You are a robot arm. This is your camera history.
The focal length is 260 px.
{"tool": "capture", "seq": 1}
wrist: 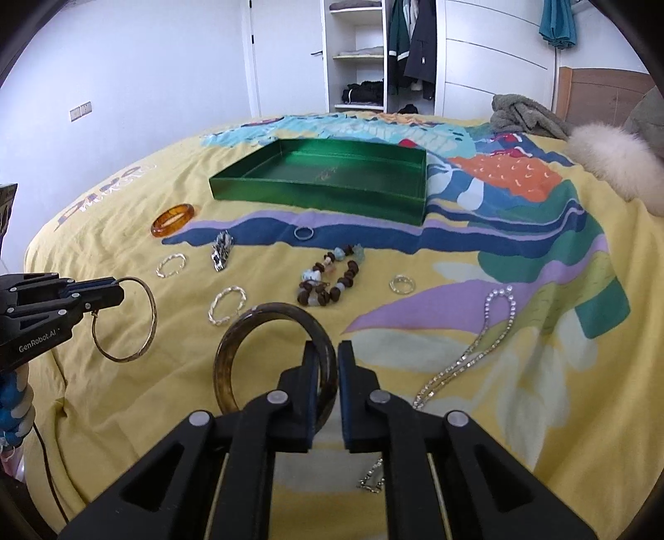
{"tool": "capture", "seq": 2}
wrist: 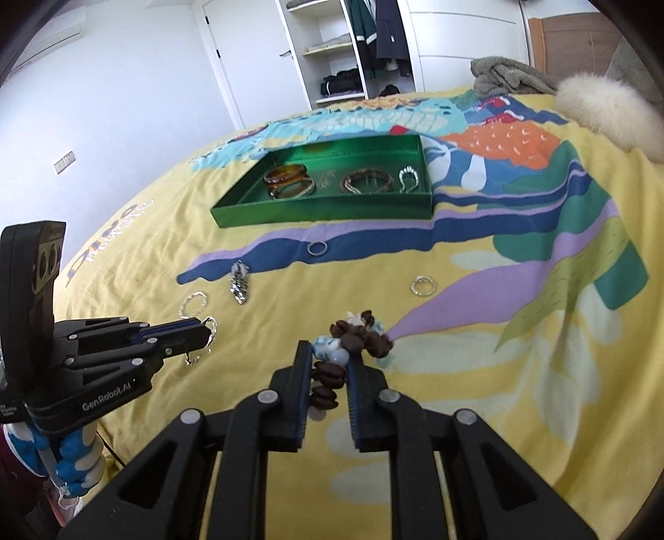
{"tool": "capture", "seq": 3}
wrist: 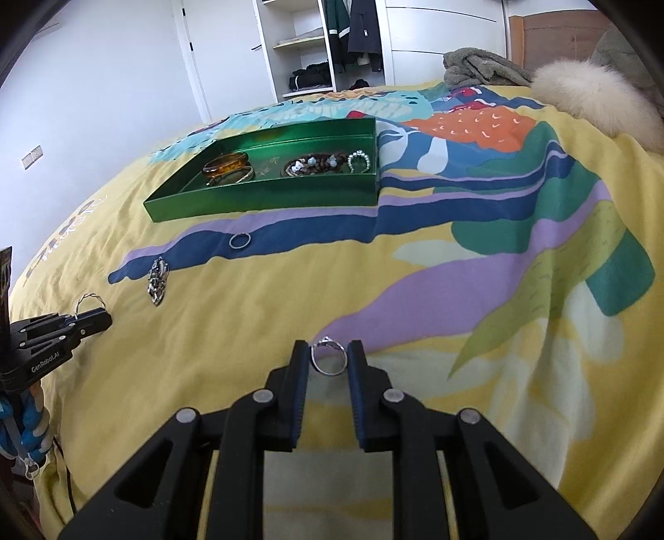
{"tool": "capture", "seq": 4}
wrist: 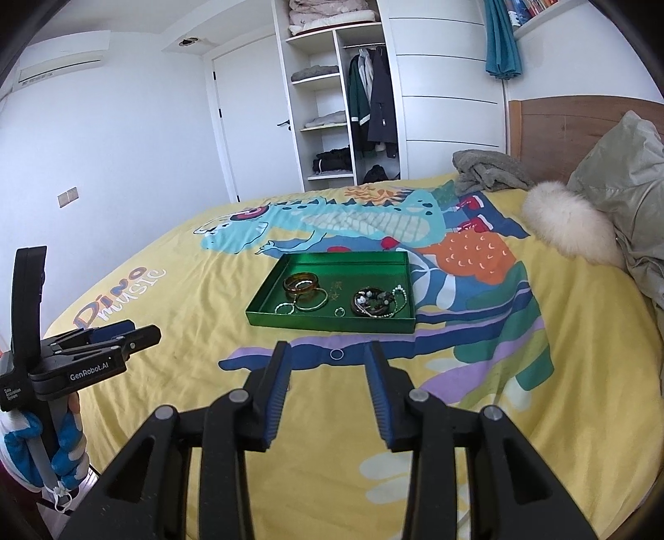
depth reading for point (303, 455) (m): 0.25
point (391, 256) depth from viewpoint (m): 0.57
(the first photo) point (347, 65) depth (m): 1.41
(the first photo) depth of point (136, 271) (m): 0.25
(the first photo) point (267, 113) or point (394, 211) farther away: point (267, 113)
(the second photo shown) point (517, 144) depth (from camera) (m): 0.28
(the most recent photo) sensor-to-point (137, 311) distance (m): 0.55
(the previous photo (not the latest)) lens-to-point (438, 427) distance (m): 0.06
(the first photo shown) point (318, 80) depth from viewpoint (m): 1.77
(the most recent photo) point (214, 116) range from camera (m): 2.11
